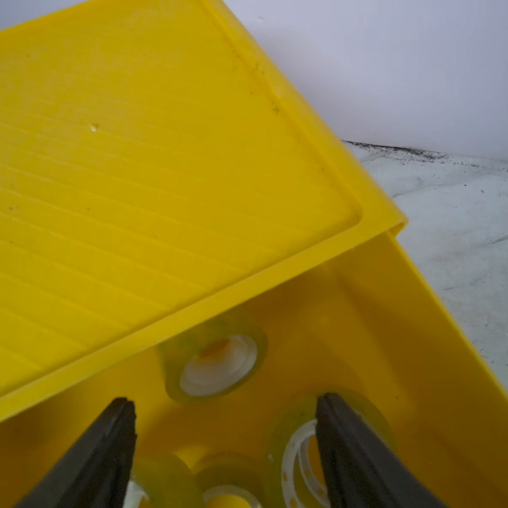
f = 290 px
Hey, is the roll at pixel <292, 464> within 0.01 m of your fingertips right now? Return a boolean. False
